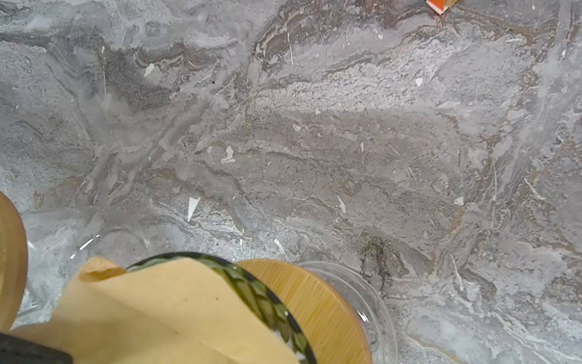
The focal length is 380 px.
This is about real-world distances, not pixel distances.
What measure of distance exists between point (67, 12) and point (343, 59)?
11.86 inches

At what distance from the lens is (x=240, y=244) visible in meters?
0.292

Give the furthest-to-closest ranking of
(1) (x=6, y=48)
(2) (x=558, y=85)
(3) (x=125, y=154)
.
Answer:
(1) (x=6, y=48) > (3) (x=125, y=154) > (2) (x=558, y=85)

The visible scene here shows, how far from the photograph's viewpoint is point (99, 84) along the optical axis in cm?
38.5

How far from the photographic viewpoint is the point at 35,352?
0.374ft

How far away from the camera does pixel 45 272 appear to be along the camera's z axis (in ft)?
1.162

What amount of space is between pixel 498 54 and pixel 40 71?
16.70 inches

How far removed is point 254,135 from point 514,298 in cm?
21.7

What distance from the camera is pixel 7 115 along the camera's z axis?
0.422 m

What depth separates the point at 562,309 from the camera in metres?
0.205

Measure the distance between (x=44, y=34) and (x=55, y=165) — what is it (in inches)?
5.47

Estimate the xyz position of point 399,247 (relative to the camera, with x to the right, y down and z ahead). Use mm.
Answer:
(74, 42, 248)

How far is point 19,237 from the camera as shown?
21.1 centimetres

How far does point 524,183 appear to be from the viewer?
0.756 feet

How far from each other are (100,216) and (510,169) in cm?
33.0

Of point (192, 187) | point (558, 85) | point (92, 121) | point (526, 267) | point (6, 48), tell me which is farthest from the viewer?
point (6, 48)

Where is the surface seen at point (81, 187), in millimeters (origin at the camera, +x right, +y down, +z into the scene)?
(-188, 7, 363)

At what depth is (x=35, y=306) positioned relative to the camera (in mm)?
349

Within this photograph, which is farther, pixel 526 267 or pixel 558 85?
pixel 558 85

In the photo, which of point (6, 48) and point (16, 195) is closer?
point (16, 195)

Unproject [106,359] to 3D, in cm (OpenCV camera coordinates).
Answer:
(-6.1, 5.5, 12.5)

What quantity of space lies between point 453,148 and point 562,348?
134 millimetres

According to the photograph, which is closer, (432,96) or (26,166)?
(432,96)
